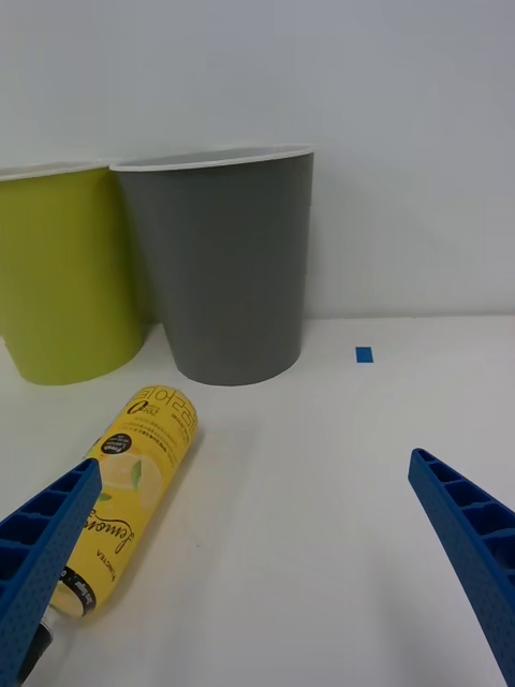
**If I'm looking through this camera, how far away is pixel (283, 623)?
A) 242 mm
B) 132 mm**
A

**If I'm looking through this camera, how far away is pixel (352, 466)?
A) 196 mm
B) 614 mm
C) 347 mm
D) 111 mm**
C

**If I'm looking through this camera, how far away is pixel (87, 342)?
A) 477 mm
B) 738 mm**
A

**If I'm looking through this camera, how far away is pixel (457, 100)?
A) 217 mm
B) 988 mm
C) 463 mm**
C

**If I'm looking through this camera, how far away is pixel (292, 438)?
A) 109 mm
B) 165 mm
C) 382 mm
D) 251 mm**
C

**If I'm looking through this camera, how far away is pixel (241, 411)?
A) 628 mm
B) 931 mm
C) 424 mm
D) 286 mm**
C

